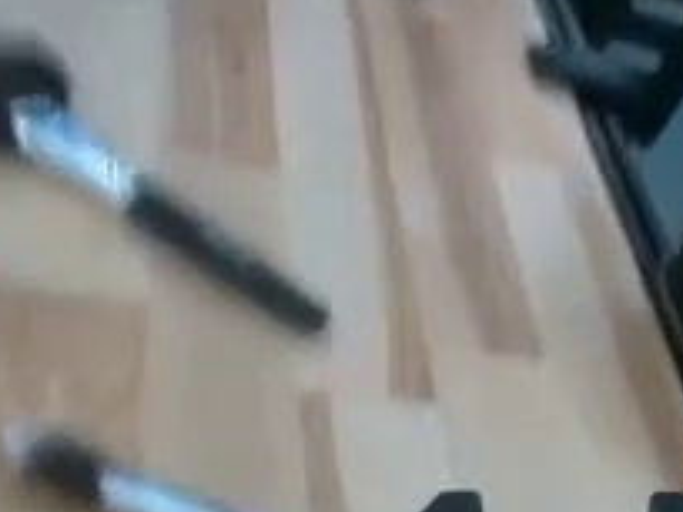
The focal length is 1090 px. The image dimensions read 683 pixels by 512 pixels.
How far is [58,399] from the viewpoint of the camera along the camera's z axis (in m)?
0.292

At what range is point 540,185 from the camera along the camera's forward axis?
0.438 metres

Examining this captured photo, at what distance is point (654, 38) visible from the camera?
784 mm

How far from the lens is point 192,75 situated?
16.47 inches

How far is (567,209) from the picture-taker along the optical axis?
43.2cm

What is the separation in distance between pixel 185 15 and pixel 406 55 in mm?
95

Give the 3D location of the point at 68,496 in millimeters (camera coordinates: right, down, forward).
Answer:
(-66, 60, 271)

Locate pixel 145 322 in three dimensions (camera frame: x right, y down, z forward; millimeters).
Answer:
(-55, 20, 322)

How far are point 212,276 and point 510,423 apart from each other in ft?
0.338

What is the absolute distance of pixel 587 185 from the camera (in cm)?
44.9

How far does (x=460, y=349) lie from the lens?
35.2 centimetres

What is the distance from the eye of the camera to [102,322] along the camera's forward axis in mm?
316

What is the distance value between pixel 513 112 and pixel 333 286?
0.158m

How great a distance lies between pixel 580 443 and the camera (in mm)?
337

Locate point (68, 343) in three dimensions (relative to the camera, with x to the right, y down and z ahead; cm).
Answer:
(-7.3, 2.5, 30.7)
